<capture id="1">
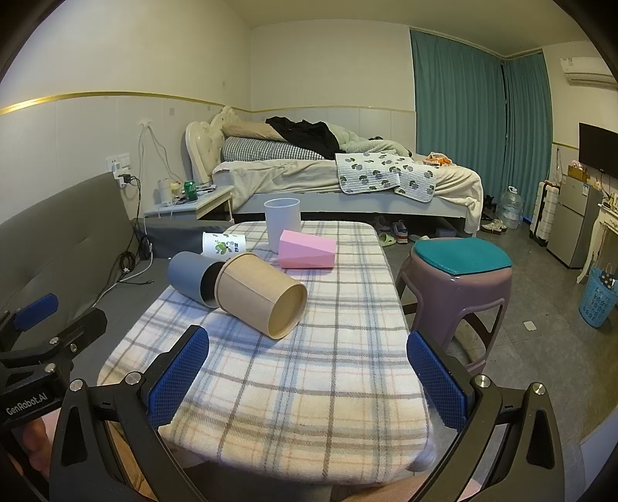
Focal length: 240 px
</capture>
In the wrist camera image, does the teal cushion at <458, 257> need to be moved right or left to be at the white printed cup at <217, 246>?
Left
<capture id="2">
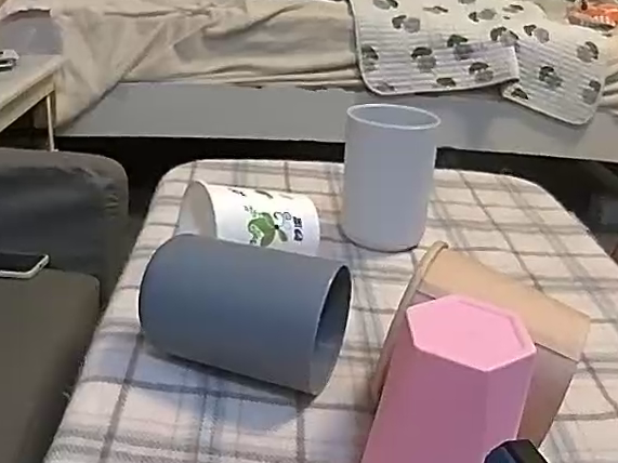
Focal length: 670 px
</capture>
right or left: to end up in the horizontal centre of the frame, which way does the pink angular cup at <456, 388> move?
Left
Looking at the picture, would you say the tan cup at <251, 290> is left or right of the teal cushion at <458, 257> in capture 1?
Left
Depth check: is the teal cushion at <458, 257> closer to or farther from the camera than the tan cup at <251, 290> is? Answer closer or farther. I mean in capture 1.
Farther
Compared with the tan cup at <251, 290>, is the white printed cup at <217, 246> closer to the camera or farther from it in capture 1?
Farther
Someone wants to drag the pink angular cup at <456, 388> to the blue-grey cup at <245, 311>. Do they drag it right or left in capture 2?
Left
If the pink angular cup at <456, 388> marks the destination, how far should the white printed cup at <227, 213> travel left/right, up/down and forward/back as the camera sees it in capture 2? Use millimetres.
77mm right / 73mm down / 200mm back
